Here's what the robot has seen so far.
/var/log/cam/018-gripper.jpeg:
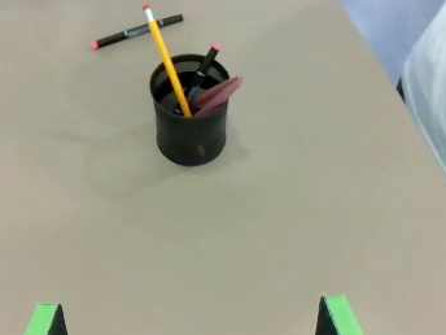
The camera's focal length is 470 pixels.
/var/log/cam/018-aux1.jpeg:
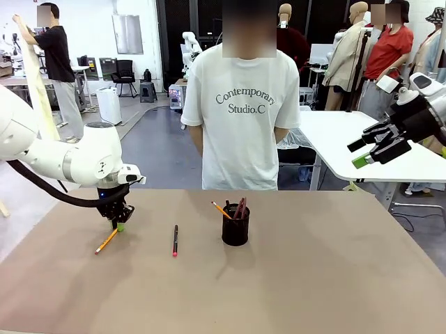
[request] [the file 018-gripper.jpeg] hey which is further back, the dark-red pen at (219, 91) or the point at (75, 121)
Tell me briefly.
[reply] The point at (75, 121), I'd say.
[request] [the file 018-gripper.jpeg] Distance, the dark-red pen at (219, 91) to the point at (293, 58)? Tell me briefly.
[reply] Approximately 7.9in.
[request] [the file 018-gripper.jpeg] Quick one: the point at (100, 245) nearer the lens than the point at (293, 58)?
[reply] Yes
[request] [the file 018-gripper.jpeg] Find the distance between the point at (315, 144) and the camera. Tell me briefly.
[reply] Somewhere near 22.0in.
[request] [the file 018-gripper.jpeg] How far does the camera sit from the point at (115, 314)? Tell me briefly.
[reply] The depth is 17.8in.
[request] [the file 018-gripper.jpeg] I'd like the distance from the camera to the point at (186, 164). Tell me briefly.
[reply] Roughly 21.0in from the viewpoint.
